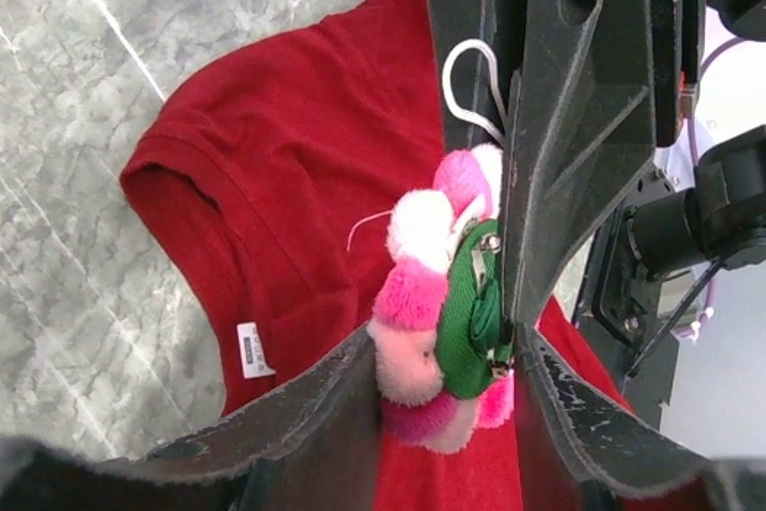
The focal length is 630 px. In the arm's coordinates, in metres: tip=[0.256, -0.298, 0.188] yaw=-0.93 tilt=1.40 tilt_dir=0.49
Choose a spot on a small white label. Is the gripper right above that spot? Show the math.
Small white label: at (257, 369)
Going straight down, the gripper lands at: (196, 434)
Error right in the picture ≈ 0.018 m
Error up in the picture ≈ 0.031 m
Picture right, in the arm's axes = (cos(yaw), sin(yaw)) = (cos(-0.93), sin(-0.93)) = (0.598, -0.802)
Picture up, in the arm's axes = (-sin(yaw), cos(yaw)) = (0.802, 0.598)
Move = error right × picture right + error up × picture up = 0.018 × (0.598, -0.802) + 0.031 × (0.802, 0.598) = (0.036, 0.004) m
New position = tip + move = (0.256, -0.298) + (0.036, 0.004) = (0.292, -0.294) m
Distance to move = √(0.036² + 0.004²) = 0.036 m
Lined up (within 0.02 m)? 0.036 ≥ 0.02, so no
